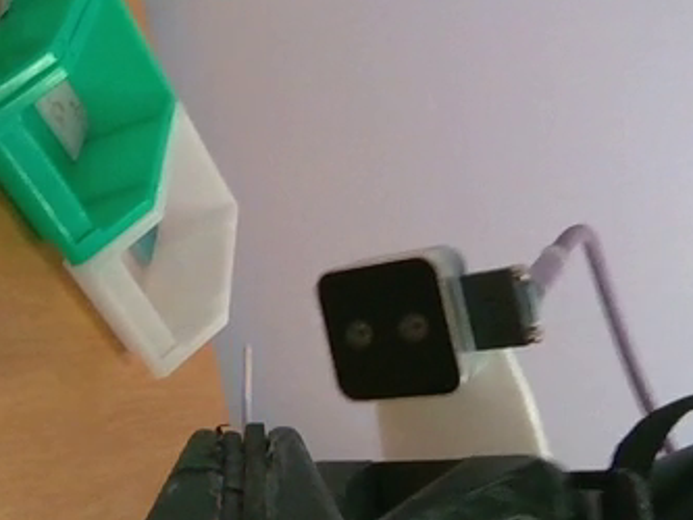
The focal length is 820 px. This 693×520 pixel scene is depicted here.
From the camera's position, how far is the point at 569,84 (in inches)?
30.54

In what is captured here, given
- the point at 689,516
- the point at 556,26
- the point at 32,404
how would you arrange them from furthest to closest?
the point at 556,26 > the point at 32,404 > the point at 689,516

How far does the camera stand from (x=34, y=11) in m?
0.52

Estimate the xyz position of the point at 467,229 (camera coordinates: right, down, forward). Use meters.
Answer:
(0.110, -0.030, 0.781)

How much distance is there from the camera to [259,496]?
0.254 feet

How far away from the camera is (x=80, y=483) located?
0.51 meters

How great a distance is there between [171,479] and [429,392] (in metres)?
0.17

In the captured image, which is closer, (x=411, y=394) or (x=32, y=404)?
(x=411, y=394)

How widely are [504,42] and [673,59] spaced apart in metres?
0.15

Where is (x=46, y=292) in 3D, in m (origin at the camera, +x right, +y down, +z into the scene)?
(-0.199, 0.022, 0.526)

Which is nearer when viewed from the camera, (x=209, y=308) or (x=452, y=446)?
(x=452, y=446)

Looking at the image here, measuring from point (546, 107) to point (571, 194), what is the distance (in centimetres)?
8.6

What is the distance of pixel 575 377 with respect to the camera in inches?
29.29

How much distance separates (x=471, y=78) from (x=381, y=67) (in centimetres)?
8.9

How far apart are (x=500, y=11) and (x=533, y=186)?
0.18m

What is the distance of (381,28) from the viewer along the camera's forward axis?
2.711 ft

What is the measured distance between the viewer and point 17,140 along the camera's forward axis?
46.1 centimetres

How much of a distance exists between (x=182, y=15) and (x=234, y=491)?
876 mm

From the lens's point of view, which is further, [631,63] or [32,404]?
[631,63]

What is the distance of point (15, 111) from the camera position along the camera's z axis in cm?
45.0

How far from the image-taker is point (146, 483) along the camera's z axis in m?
0.59

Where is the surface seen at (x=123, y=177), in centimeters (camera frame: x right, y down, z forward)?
(-15.8, -5.8, 56.1)

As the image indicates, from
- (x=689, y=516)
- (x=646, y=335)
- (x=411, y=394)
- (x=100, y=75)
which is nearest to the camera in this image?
(x=411, y=394)
